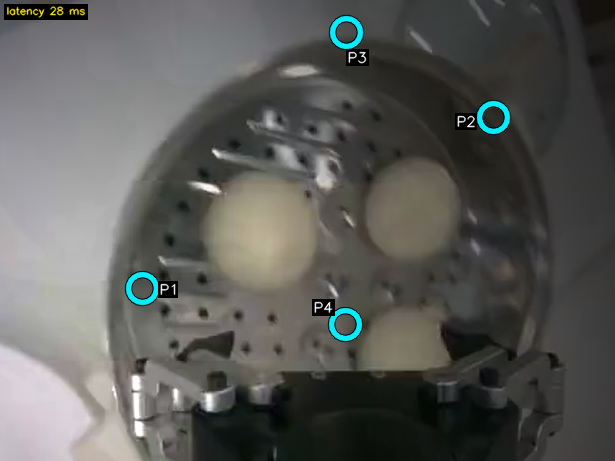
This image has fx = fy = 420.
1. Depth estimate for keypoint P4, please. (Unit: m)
0.324 m
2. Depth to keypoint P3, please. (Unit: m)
0.470 m
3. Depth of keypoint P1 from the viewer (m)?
0.266 m
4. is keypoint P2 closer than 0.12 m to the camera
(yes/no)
no
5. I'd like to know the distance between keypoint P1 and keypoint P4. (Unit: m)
0.151 m
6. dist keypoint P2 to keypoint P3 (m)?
0.259 m
